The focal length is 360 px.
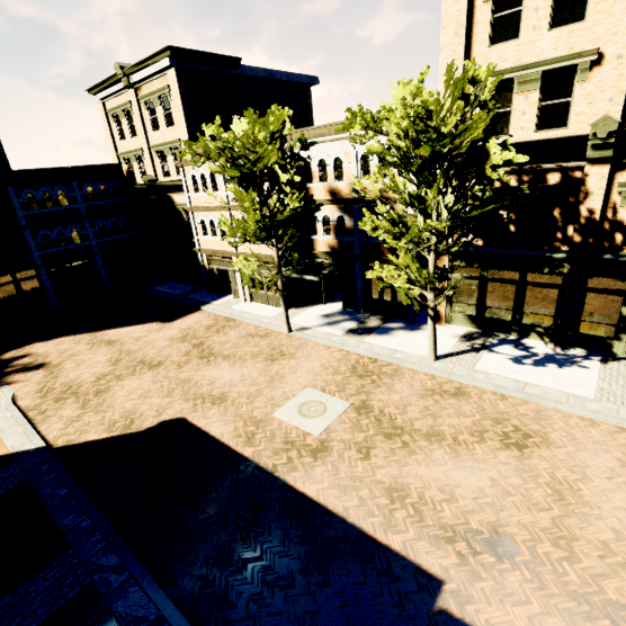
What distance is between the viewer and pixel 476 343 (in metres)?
16.2

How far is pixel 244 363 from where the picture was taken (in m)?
16.6

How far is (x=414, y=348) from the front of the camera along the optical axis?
16.2m

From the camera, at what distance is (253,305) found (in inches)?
914

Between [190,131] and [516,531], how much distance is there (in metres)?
25.1

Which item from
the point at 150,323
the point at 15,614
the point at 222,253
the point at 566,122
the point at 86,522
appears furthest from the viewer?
the point at 222,253

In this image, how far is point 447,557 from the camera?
7.87m

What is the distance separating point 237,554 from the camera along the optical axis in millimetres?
8241

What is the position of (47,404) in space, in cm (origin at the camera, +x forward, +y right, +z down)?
(1472, -1121, 387)

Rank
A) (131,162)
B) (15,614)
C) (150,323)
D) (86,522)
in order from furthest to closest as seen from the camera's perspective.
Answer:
(131,162) → (150,323) → (86,522) → (15,614)

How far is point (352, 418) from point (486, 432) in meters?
4.14

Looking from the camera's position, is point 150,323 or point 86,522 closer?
point 86,522

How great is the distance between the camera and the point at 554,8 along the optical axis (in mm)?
12182

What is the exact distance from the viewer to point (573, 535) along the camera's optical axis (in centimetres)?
815

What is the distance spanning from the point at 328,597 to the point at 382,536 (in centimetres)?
182

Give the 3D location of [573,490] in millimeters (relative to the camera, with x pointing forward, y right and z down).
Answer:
(9202, 6497, 4434)

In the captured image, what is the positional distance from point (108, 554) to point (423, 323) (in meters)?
15.5

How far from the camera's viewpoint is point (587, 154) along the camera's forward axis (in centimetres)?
1252

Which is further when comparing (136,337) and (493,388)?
(136,337)

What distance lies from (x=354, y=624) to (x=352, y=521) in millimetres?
2150

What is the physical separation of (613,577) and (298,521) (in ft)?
21.4

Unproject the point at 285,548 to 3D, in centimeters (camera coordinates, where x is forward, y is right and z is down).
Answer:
(829, -66, 549)

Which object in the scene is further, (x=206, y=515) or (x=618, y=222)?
(x=618, y=222)
